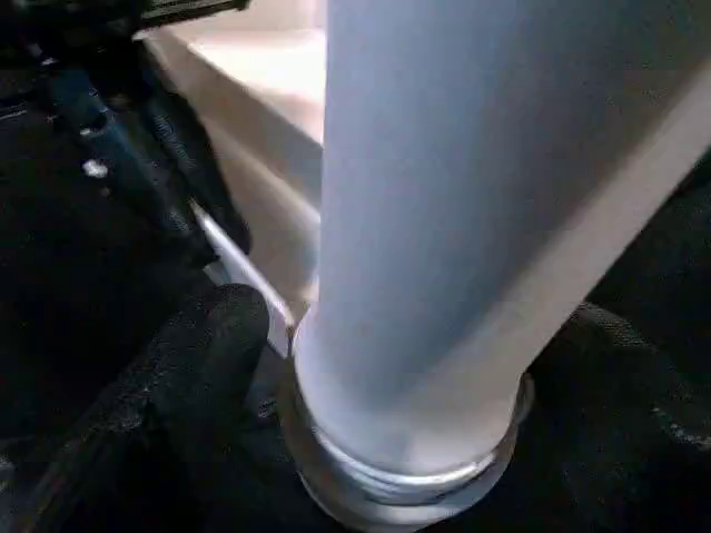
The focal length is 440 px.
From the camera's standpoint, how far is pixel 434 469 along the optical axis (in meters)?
0.08

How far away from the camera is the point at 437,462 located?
3.26 inches

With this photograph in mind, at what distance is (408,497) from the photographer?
8.6 cm

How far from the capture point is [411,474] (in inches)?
3.30

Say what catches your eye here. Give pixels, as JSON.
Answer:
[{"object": "threaded collar", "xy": [403, 489]}]
